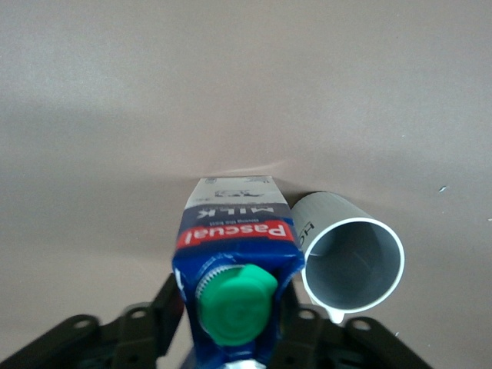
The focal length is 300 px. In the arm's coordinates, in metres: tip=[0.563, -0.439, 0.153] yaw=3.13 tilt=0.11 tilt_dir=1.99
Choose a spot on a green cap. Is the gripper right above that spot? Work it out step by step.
Green cap: pixel (234, 300)
Where the gripper would land: (229, 300)
Error right in the image ≈ 0.003 m
Error up in the image ≈ 0.021 m
Image right, in the arm's axes = (cos(yaw), sin(yaw)) = (cos(3.13), sin(3.13)) = (-1.000, 0.012)
Image up, in the arm's axes = (-sin(yaw), cos(yaw)) = (-0.012, -1.000)
Move = error right × image right + error up × image up = 0.003 × (-1.000, 0.012) + 0.021 × (-0.012, -1.000) = (-0.003, -0.021) m
Target = tip + move = (0.563, -0.439) + (-0.003, -0.021) = (0.560, -0.460) m
Length of the move = √((-0.003)² + (-0.021)²) = 0.021 m
Lined up (within 0.02 m)? 0.021 ≥ 0.02, so no
